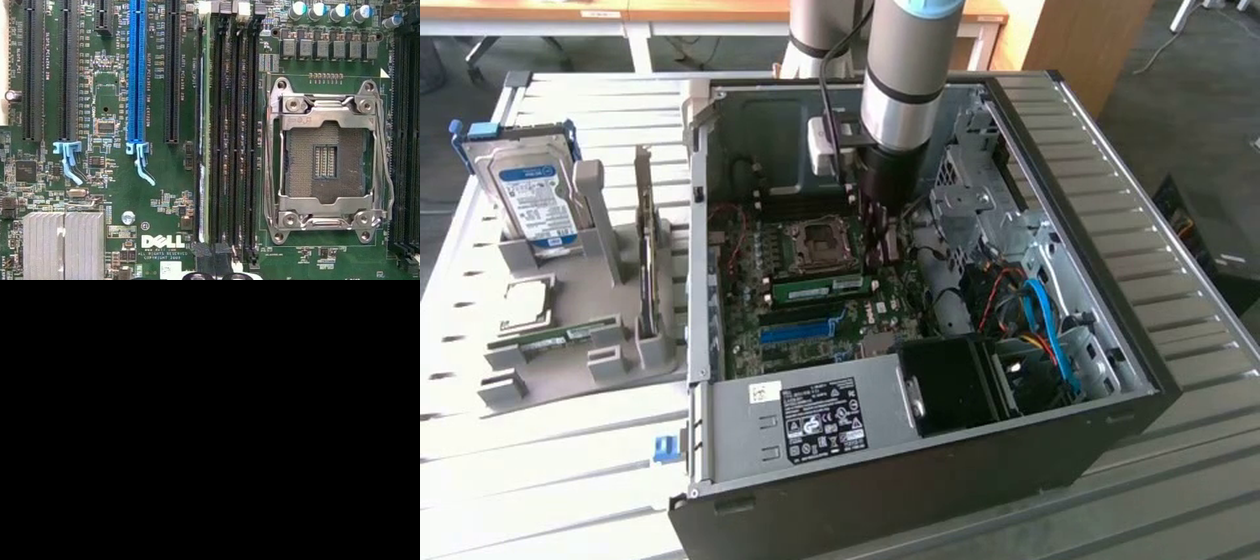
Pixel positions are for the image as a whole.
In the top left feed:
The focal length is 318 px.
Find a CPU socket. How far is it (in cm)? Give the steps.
Position in the image: (330, 155)
Edge pixels: (327, 94), (328, 230)
Apparent span = √((328 - 327)² + (230 - 94)²) = 136 px
Real span ≈ 8.4 cm
Depth = focal length · real span / apparent span = 318 · 8.4 / 136 = 19.6 cm
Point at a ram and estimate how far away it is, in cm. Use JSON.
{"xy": [203, 124], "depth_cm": 17.7}
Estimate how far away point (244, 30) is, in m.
0.189
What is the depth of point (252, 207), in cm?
19.5
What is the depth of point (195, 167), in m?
0.194
